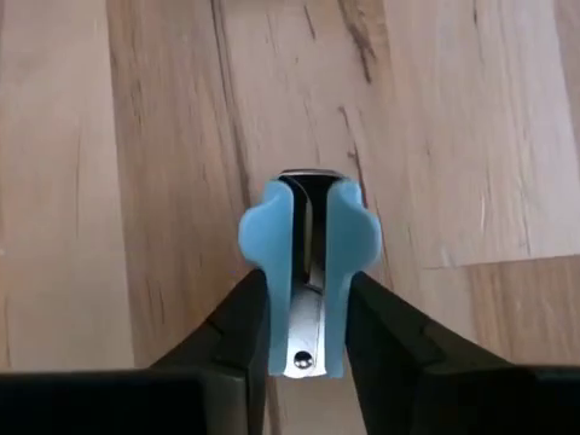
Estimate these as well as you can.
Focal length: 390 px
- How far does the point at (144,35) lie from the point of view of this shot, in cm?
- 11.4cm.
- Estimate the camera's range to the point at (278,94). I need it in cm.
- 10.9cm.
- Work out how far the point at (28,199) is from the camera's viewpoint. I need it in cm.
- 11.6cm.
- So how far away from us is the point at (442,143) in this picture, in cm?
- 10.4cm.
